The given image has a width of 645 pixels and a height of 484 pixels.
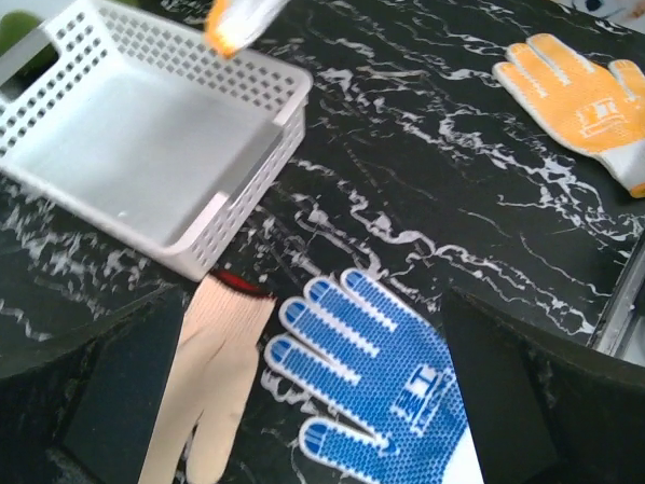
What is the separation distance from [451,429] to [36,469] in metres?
0.30

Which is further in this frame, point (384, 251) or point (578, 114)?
point (578, 114)

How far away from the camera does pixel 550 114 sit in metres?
0.45

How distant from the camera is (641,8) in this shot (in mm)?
546

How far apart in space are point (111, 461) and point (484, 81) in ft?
1.66

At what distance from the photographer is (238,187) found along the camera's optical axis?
1.094 feet

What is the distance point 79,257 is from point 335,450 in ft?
0.97

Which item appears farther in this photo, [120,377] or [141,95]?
[141,95]

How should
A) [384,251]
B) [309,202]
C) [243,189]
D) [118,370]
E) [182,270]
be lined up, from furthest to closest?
1. [309,202]
2. [384,251]
3. [182,270]
4. [243,189]
5. [118,370]

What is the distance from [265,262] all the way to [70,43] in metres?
0.33

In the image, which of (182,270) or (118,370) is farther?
(182,270)

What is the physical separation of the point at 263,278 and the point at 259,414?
0.12 meters

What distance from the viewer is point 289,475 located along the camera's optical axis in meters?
0.32

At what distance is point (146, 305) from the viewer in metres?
0.12

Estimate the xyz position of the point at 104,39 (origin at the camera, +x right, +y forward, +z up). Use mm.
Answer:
(-253, 479, 235)

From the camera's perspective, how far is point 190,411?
13.05 inches

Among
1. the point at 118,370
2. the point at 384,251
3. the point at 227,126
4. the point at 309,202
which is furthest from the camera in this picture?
the point at 227,126

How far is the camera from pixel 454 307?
0.14 m

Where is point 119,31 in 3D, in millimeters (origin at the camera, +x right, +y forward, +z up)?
(-229, 467, 237)

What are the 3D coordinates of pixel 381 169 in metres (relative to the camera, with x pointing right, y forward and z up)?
(0.060, 0.433, 0.074)

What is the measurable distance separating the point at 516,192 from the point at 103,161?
42.6 cm

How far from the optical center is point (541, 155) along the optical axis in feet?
1.42

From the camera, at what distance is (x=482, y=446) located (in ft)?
0.37
